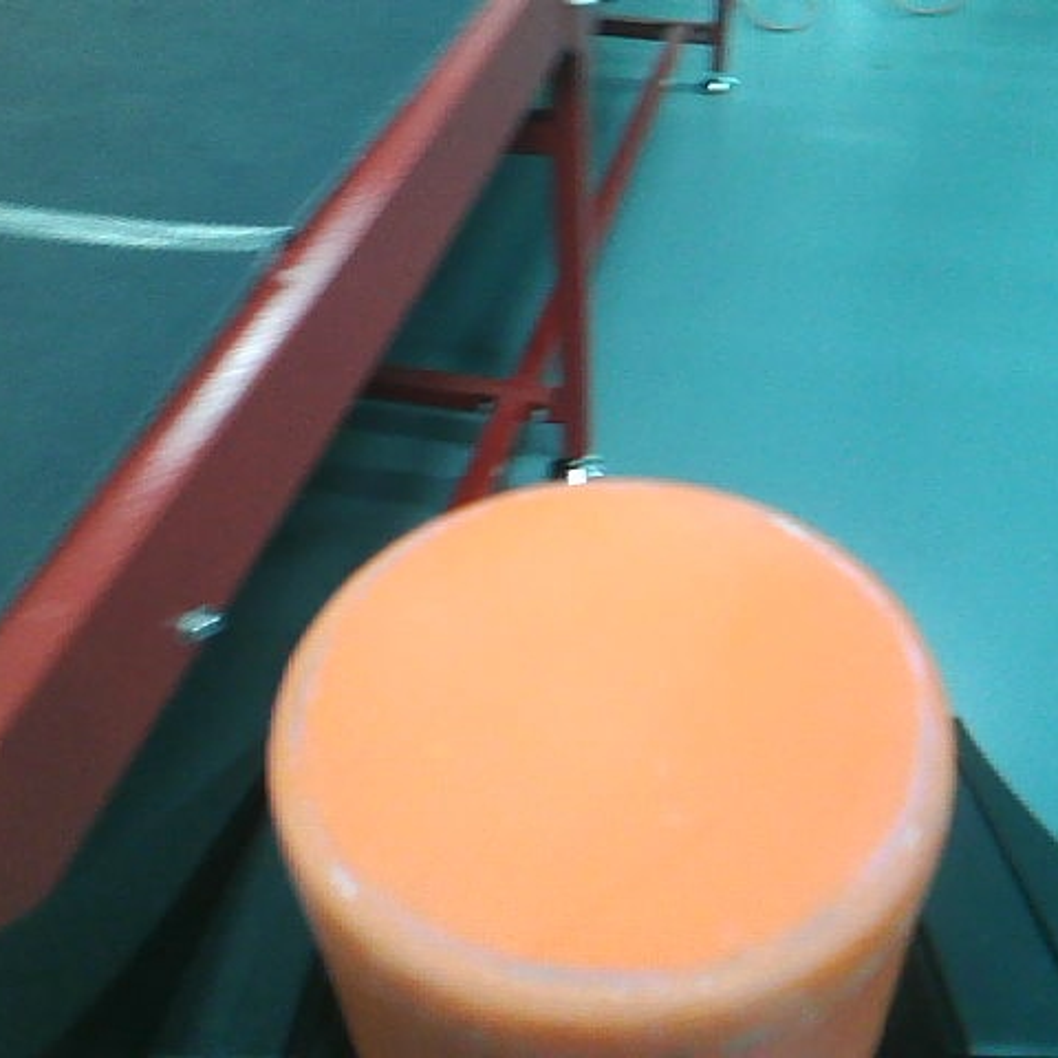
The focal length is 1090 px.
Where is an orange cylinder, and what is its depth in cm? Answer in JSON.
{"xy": [613, 752], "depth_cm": 8.1}
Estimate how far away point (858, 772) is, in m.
0.079
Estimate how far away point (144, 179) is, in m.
0.722
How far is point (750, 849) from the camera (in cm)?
7.5
